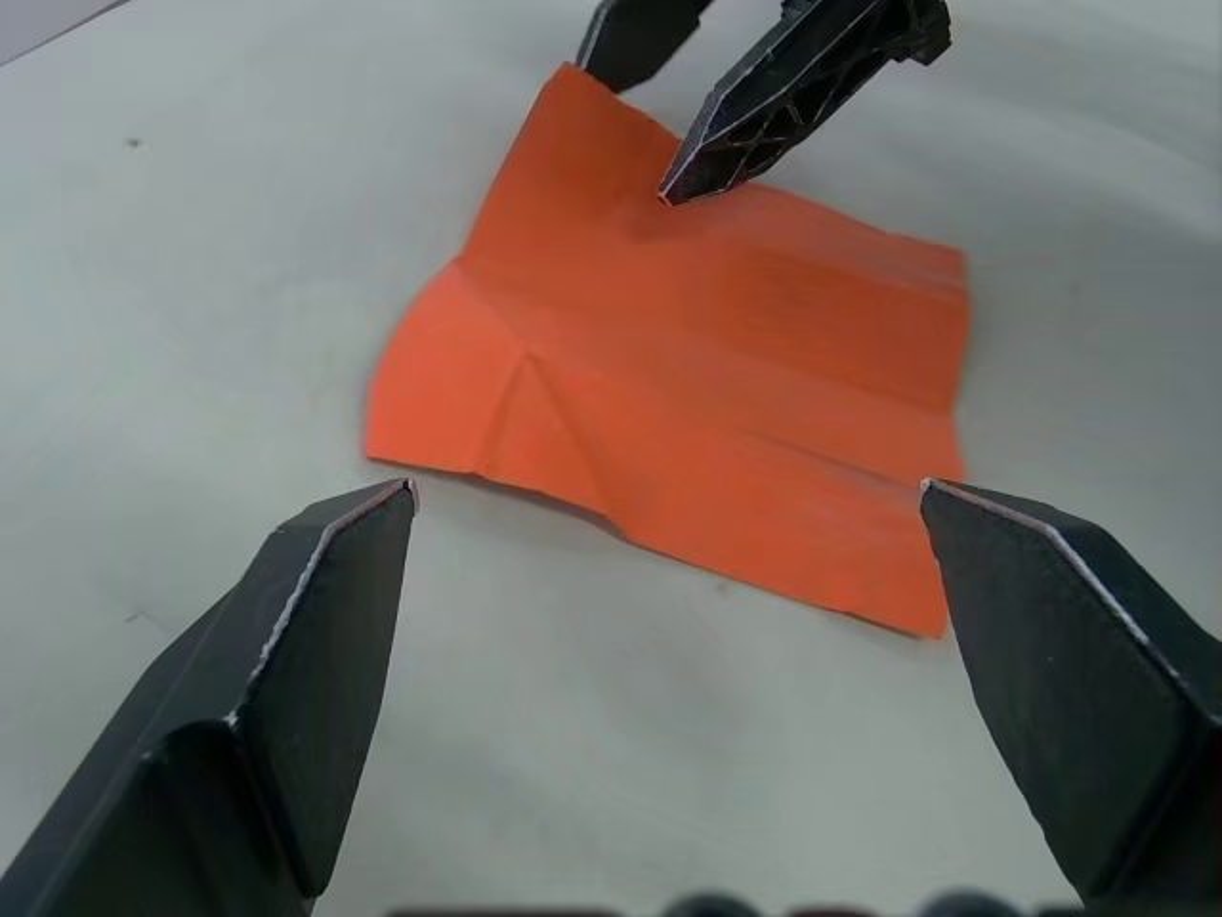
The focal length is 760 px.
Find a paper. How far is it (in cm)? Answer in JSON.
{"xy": [569, 371], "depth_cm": 17.5}
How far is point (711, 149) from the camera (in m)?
0.193
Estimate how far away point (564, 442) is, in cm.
16.9
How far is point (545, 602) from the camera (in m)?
0.157
